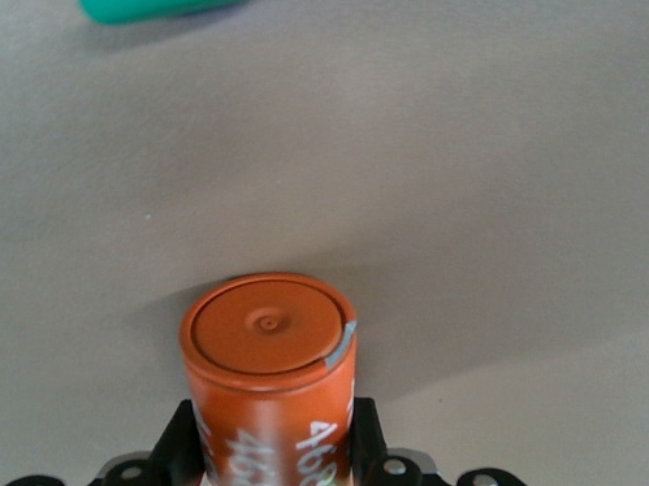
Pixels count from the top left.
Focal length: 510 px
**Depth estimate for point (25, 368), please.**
About 150 mm.

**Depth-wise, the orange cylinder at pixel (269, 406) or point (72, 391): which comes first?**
The orange cylinder at pixel (269, 406).

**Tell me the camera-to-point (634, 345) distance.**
About 183 mm.

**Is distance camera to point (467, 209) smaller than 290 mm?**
Yes.

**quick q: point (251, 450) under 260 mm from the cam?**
Yes.

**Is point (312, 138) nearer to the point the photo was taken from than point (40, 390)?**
Yes.

